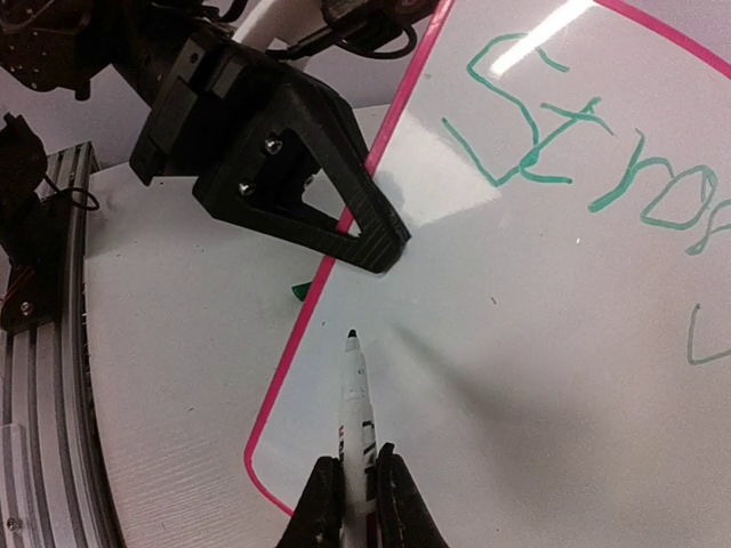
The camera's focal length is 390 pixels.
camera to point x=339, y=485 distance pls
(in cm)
7.6
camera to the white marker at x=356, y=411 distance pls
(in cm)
9.9
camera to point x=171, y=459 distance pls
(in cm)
23.7
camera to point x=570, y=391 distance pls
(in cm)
12.4
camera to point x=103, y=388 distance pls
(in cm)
26.3
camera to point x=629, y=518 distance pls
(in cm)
11.4
